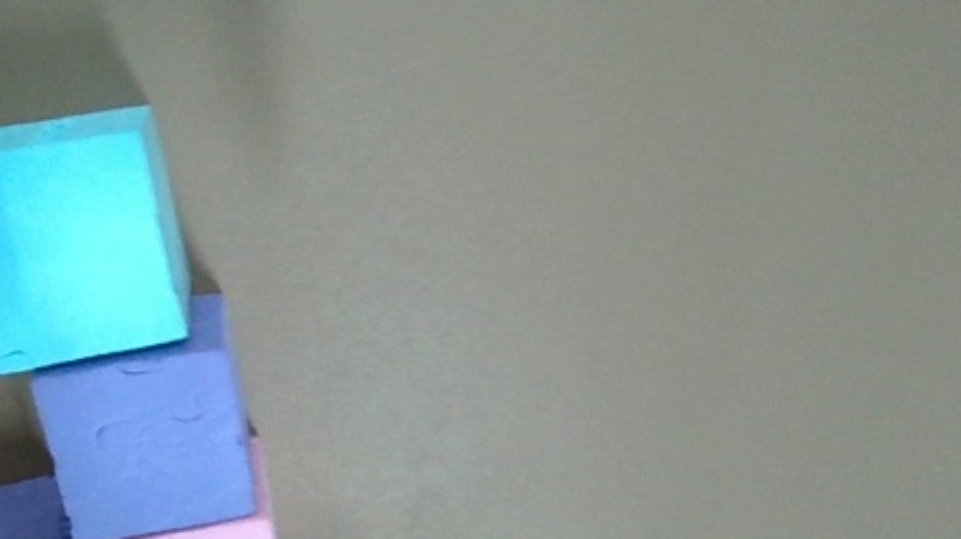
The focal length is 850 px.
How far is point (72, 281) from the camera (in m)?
0.231
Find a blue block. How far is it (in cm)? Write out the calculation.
Location: (144, 424)
Edges: (48, 441), (242, 402)
Size in pixels = √((242 − 48)² + (441 − 402)²) = 198 px
True size ≈ 5.8 cm
Distance = focal length × true size / size in pixels = 850 × 5.8 / 198 = 24.9 cm
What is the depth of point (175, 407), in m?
0.253
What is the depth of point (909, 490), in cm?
41.7
